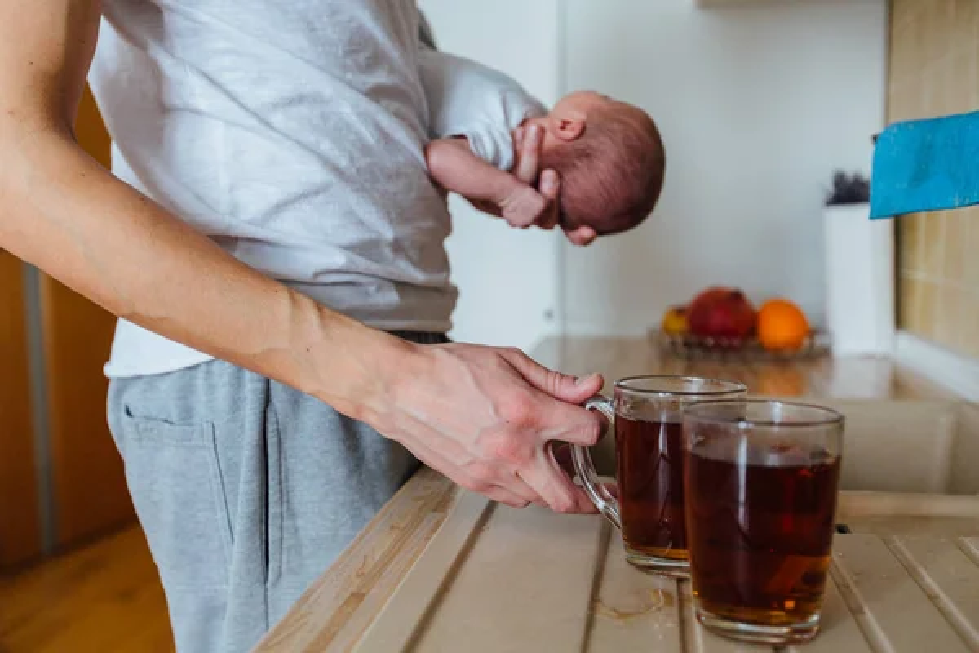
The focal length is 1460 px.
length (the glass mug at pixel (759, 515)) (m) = 0.13
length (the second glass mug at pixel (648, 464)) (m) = 0.11
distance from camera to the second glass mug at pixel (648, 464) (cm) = 87
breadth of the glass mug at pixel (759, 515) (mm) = 80
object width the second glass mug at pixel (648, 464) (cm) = 7
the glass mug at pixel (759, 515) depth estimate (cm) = 79
